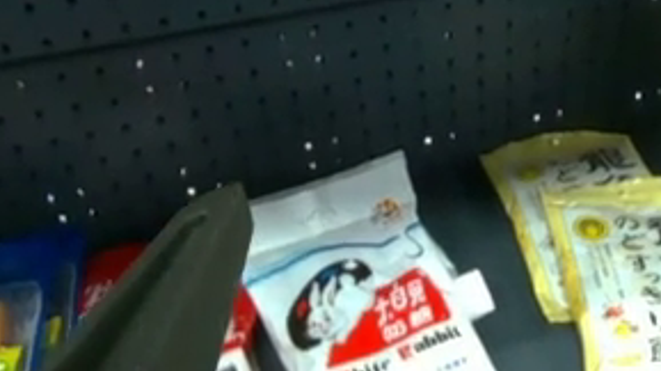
(1) Depth to the spot at pixel (158, 60), please.
Solution: ~55.2 centimetres.
(2) Which is nearer to us in this shot, the spot at pixel (56, 152) or the spot at pixel (287, 289)?
Solution: The spot at pixel (287, 289).
(3) How far apart are the spot at pixel (56, 152) and the spot at pixel (529, 104) in real space, point to point?
Solution: ~35.8 centimetres.
(4) What's the depth of the spot at pixel (529, 104) in this frame?
Solution: ~61.4 centimetres.
(5) Quick one: depth of the spot at pixel (330, 198)?
Solution: ~54.6 centimetres.
